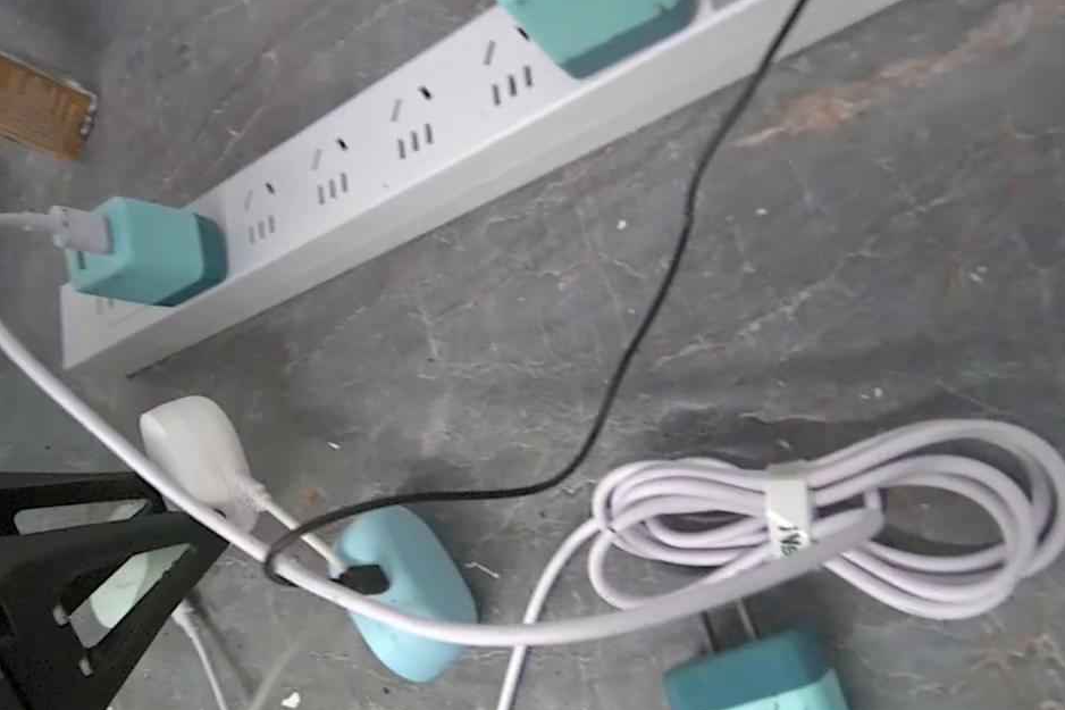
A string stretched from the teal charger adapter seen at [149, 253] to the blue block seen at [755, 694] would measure 28.7cm.
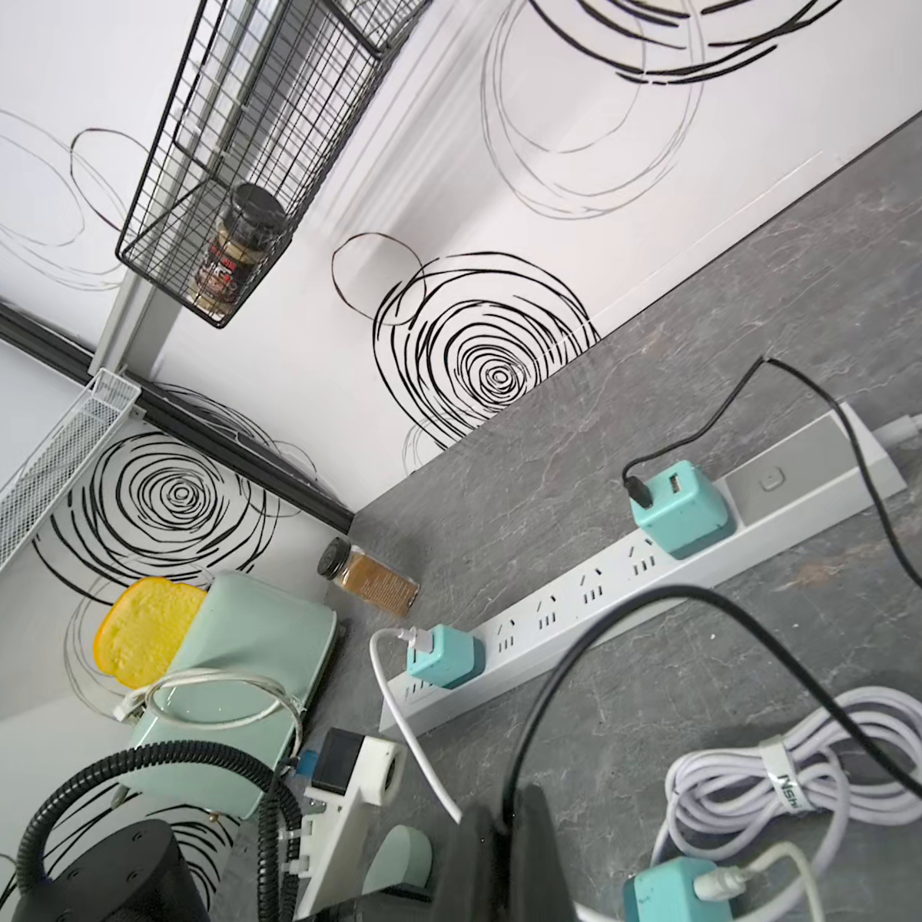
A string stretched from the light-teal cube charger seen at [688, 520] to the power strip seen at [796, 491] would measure 6.2cm.
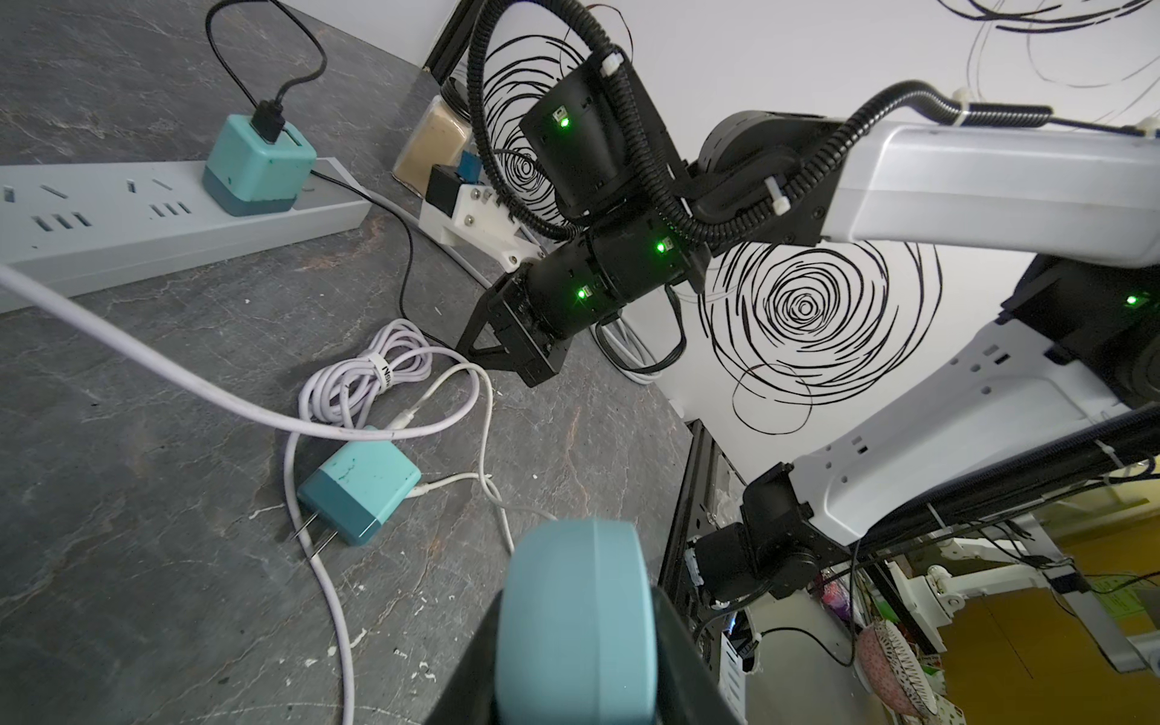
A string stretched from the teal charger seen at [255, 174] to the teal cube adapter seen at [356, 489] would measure 16.7cm.
